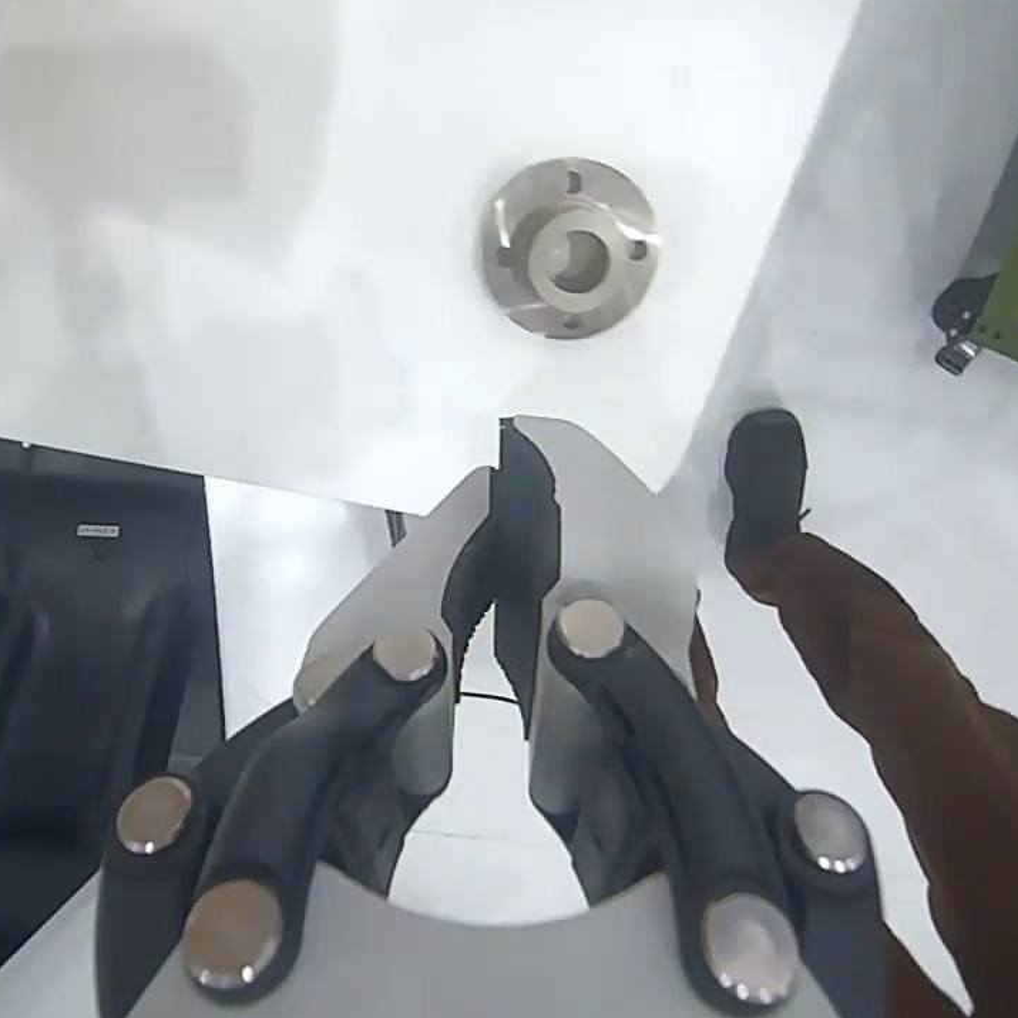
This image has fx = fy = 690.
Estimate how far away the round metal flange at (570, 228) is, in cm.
21.1
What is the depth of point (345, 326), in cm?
23.5
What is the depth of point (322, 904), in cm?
6.1
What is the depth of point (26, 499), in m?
0.671
